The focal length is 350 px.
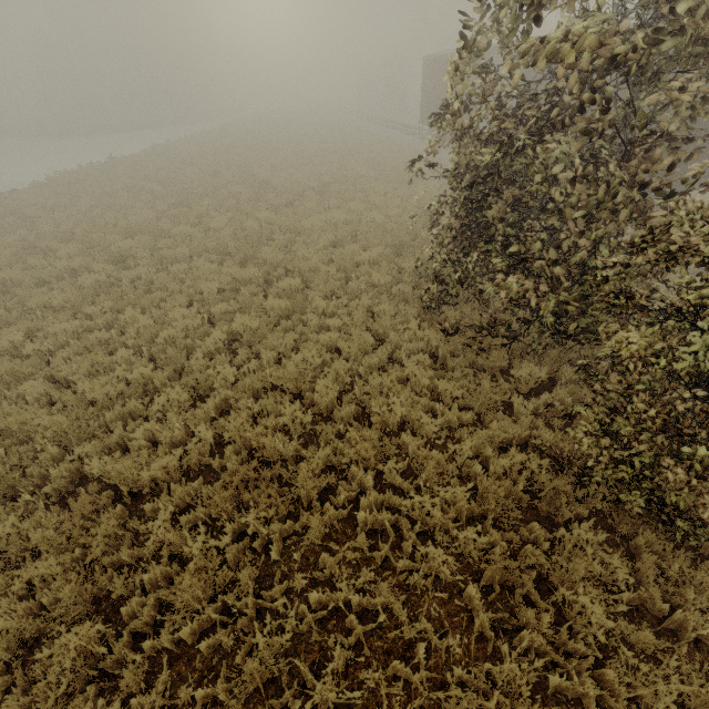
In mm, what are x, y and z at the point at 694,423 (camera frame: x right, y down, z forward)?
(3165, 645, 3305)

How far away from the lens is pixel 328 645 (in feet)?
12.7

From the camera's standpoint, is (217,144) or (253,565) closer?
(253,565)

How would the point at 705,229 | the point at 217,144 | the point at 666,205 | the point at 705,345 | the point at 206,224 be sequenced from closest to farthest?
the point at 705,345, the point at 705,229, the point at 666,205, the point at 206,224, the point at 217,144

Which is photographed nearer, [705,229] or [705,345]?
[705,345]

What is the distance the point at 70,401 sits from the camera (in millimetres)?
6367

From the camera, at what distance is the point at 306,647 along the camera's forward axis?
3.86 meters

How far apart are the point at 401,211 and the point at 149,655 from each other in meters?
14.9

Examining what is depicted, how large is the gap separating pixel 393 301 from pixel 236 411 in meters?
4.61

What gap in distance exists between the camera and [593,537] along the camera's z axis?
13.6ft

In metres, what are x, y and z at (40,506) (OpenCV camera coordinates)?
(-4.46, 2.17, 5.04)

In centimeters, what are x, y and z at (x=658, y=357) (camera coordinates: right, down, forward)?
(251, 2, 292)

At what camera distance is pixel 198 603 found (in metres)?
4.11

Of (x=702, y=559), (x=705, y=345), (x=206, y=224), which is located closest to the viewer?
(x=705, y=345)

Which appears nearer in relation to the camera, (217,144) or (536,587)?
(536,587)

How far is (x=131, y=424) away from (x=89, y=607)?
8.97ft

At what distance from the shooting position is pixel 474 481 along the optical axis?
4758 mm

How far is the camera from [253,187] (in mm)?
18391

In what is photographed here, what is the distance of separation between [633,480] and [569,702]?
2234 mm

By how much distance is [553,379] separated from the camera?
6.95 metres

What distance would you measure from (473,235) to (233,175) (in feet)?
62.9

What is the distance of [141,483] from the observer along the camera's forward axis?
5078 mm
